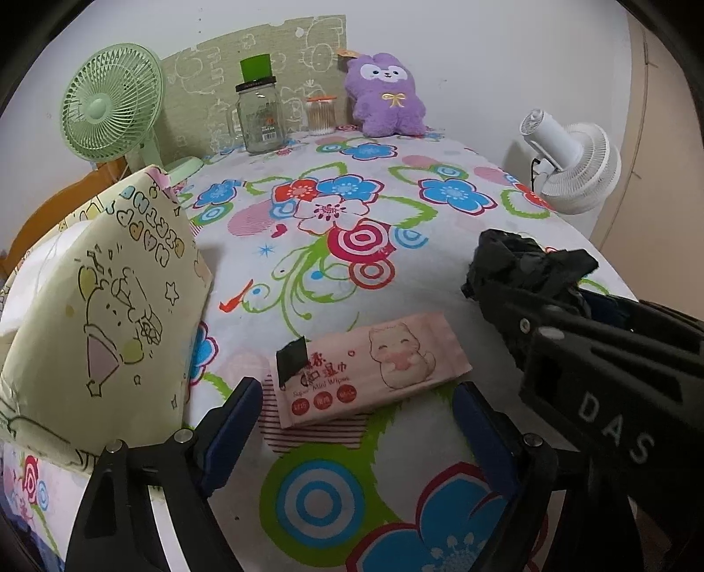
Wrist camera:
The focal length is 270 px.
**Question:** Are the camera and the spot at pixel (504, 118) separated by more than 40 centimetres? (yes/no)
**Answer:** yes

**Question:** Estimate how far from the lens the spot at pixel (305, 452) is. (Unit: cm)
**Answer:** Its depth is about 10.5 centimetres.

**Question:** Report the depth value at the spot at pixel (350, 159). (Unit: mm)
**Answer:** The camera is 329 millimetres from the spot at pixel (350, 159).

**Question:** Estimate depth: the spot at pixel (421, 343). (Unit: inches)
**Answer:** It's about 5.0 inches away.

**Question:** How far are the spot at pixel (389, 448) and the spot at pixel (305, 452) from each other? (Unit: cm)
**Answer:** Looks like 3.7 centimetres.

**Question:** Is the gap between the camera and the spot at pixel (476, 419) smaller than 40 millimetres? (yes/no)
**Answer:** no

